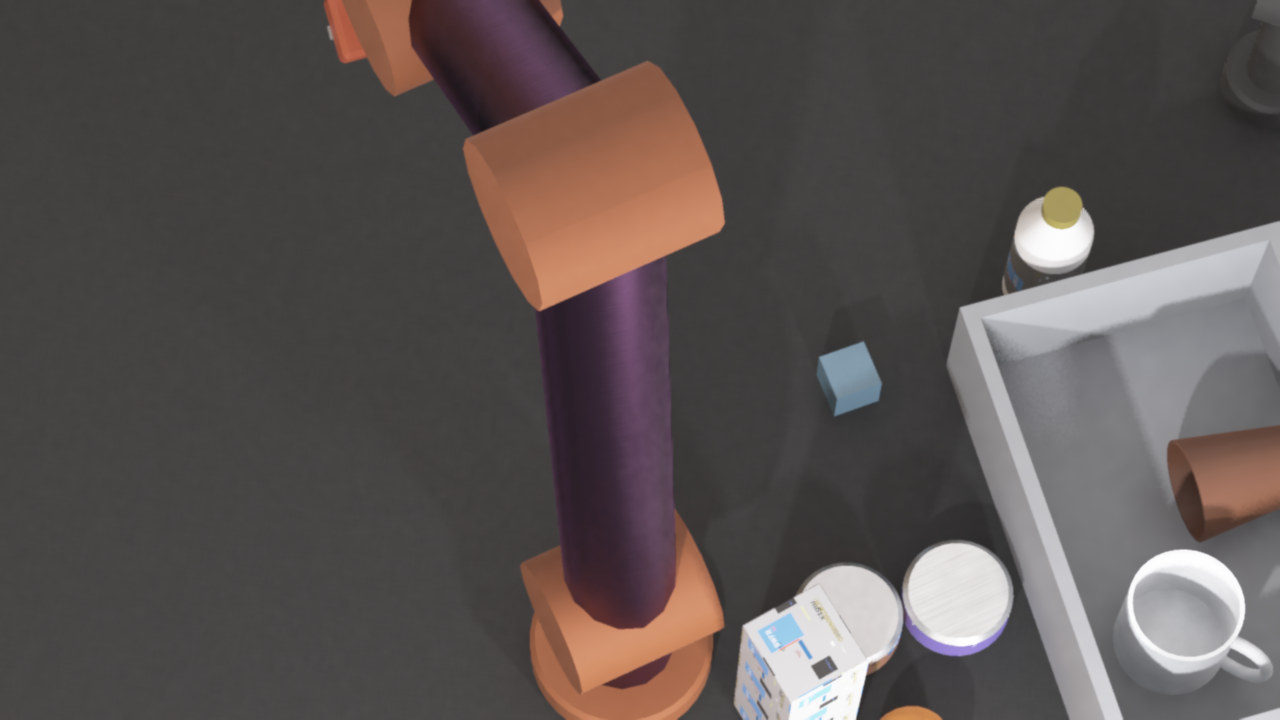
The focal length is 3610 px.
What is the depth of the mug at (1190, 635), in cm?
278.5
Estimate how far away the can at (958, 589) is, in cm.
279.4
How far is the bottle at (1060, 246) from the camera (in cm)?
279.2
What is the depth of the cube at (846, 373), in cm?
282.8
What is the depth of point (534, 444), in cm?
284.2
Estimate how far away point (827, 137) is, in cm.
294.4
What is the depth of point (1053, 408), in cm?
285.4
